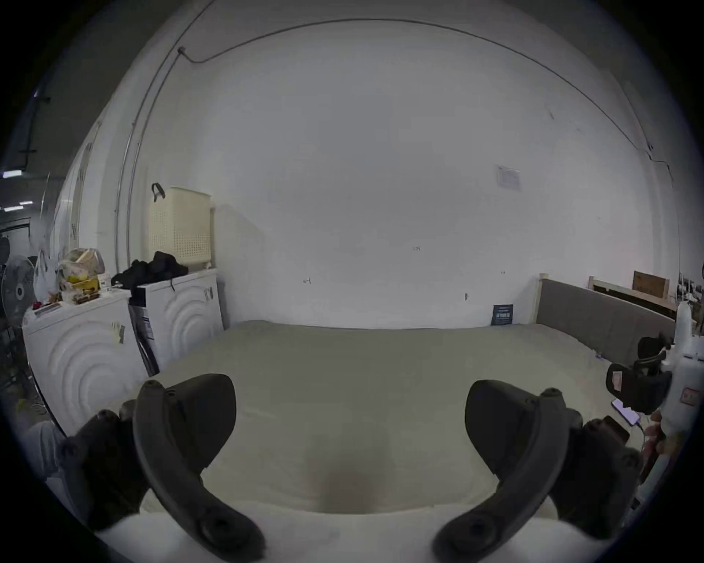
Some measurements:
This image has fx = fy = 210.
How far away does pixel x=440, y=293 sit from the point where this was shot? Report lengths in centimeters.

117.0 cm

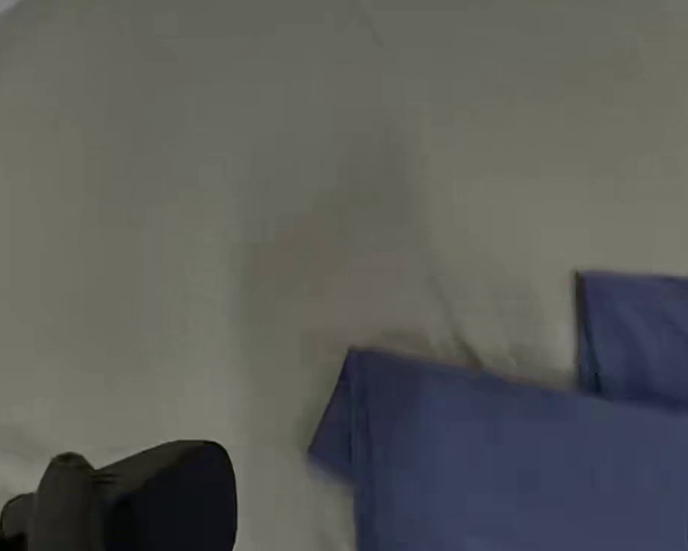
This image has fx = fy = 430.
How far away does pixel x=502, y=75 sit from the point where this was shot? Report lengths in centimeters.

27.5 cm

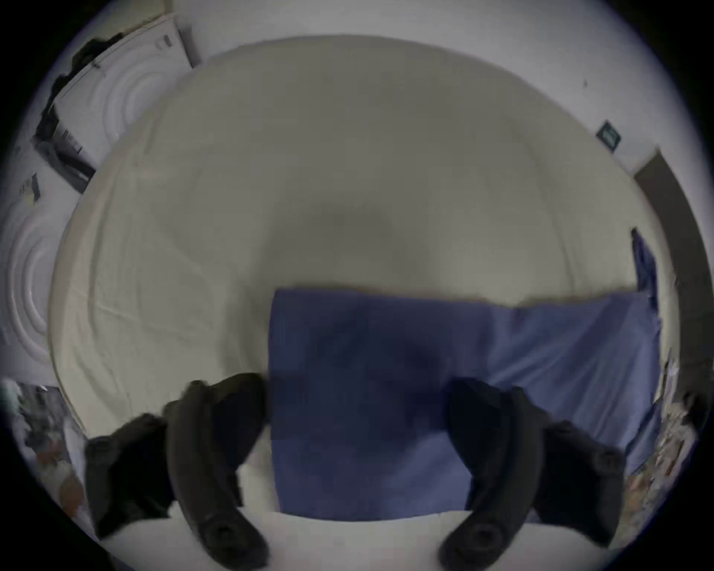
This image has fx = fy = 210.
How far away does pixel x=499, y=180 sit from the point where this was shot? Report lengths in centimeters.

12.6 cm

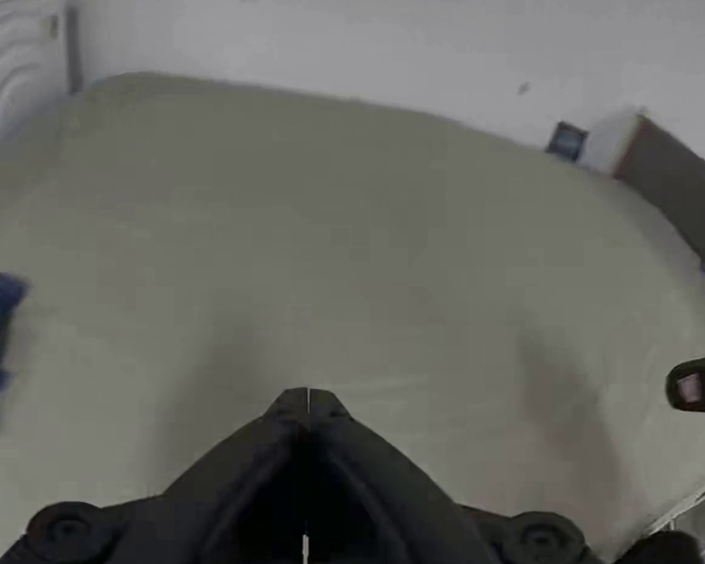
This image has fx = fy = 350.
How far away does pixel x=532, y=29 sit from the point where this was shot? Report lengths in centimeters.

85.7 cm

